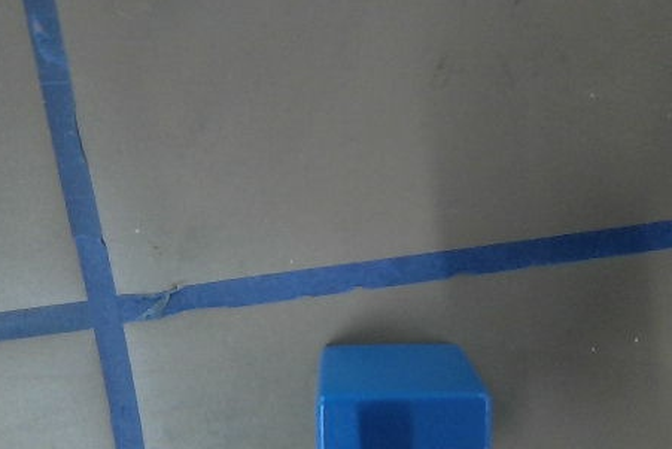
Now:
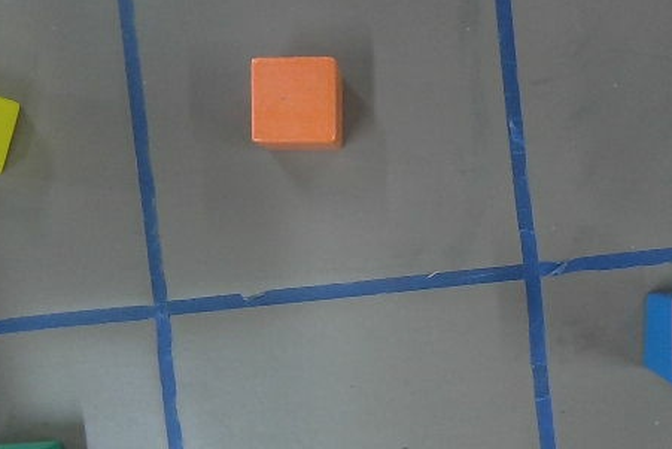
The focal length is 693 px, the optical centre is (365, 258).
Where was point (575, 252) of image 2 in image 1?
[186, 276]
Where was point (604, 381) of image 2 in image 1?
out of view
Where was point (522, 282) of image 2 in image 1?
[89, 334]
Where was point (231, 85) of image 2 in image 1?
out of view
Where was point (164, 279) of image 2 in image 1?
out of view
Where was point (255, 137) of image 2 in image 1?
out of view
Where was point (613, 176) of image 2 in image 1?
[246, 129]
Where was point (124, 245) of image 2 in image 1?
out of view
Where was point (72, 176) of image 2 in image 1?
out of view
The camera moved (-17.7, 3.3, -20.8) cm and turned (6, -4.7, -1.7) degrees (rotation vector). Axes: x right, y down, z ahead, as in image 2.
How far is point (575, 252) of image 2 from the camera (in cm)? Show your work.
Same point in image 1: (186, 276)
Lens distortion: small
Without the rotation = (186, 276) rotated by (-6, 4.7, 1.7) degrees = (243, 344)
Disparity in x = 243 - 575 = -332 px
Pixels from centre = 243 - 365 = -122 px
Depth = (focal length * move right - pixels from centre * move ahead) / disparity = (693 * (-17.7) - (-122) * (-20.8)) / (-332) = (-12266.1 - 2537.6) / (-332) = -14803.7 / (-332) = 44.6 cm
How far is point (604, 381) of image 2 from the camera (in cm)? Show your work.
Same point in image 1: out of view, so can't triangulate
Estimated depth: about 44.8 cm
